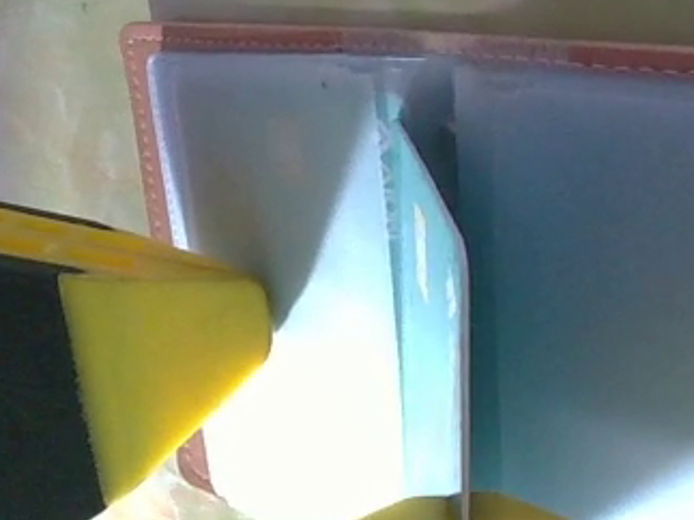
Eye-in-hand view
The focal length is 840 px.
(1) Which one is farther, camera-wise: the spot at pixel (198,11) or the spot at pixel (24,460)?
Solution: The spot at pixel (198,11).
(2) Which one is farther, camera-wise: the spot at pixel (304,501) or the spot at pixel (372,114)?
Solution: The spot at pixel (304,501).
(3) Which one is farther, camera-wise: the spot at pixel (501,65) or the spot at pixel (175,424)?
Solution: The spot at pixel (175,424).
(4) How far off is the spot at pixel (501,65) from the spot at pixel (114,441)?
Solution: 7.7 cm.
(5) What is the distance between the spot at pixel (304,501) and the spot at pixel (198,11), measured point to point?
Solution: 9.8 cm.
